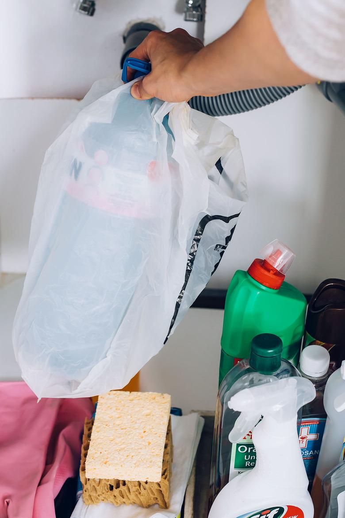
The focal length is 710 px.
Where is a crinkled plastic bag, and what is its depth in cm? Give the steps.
Position in the image: (122, 238)
Endpoints: (55, 396), (179, 104)
Size in the image = √((179 − 55)² + (396 − 104)²) = 317 px
Physical size ≈ 35.8 cm
Depth = focal length × physical size / size in the image = 710 × 35.8 / 317 = 80.2 cm
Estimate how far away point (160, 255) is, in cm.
80.0
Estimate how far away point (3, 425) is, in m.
0.947
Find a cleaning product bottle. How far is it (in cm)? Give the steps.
Position in the image: (228, 417)
Endpoints: (209, 506), (269, 335)
Size in the image = √((269 − 209)² + (506 − 335)²) = 181 px
Physical size ≈ 20.7 cm
Depth = focal length × physical size / size in the image = 710 × 20.7 / 181 = 81.2 cm
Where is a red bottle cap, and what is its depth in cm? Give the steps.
Position in the image: (272, 264)
Endpoints: (260, 283), (285, 245)
Size in the image = √((285 − 260)² + (283 − 245)²) = 45 px
Physical size ≈ 5.4 cm
Depth = focal length × physical size / size in the image = 710 × 5.4 / 45 = 85.2 cm
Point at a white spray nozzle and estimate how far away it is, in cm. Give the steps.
Position in the image: (269, 403)
Endpoints: (229, 433), (312, 384)
Size in the image = √((312 − 229)² + (433 − 384)²) = 96 px
Physical size ≈ 10.0 cm
Depth = focal length × physical size / size in the image = 710 × 10.0 / 96 = 74.0 cm
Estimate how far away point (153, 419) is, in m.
0.872
